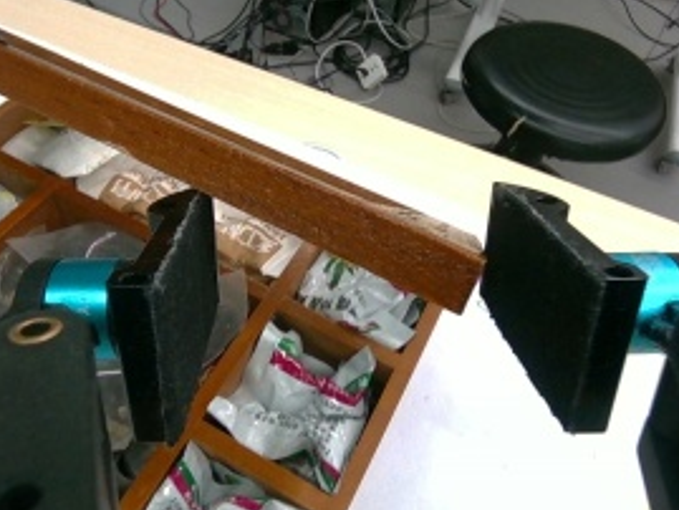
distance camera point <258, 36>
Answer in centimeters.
159.3 cm
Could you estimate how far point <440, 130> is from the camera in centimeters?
143.8 cm
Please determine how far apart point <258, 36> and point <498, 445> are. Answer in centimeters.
154.9 cm
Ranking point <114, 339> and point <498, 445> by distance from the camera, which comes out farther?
point <498, 445>
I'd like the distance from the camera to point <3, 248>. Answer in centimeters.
23.9 cm
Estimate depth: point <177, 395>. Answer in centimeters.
8.3 cm
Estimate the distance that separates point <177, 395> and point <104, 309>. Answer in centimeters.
1.7 cm
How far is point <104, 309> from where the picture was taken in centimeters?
7.8 cm
